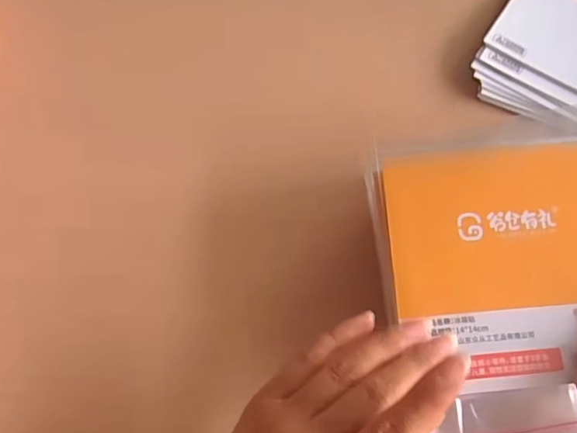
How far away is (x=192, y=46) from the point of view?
46.5 centimetres

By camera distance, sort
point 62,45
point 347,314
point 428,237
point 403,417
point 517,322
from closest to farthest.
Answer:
point 403,417 → point 517,322 → point 428,237 → point 347,314 → point 62,45

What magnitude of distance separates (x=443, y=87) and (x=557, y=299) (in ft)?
0.662

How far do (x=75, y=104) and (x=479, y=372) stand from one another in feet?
1.210

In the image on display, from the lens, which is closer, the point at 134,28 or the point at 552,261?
the point at 552,261

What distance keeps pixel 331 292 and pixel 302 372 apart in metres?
0.118

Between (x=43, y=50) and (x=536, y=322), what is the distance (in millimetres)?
420

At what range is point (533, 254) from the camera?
9.66 inches

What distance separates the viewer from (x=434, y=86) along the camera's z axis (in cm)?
38.2

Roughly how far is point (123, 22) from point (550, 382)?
0.438 metres

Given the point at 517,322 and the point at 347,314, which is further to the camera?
the point at 347,314

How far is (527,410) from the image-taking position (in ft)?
0.820

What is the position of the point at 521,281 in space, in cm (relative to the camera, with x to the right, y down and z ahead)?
(12.4, 3.4, 24.3)

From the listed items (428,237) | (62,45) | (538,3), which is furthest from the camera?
(62,45)

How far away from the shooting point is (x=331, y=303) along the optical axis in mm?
329

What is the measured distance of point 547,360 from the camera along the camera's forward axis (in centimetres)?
21.8

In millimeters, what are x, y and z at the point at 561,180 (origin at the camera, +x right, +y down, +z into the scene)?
(155, -21, 261)

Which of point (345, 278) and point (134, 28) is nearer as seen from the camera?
point (345, 278)

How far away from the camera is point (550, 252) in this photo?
0.802 ft

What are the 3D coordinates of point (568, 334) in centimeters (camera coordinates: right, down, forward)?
(14.1, 5.9, 22.2)

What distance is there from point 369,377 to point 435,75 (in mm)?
267

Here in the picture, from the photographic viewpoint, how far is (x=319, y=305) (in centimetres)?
33.1

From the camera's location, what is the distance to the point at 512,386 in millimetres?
220
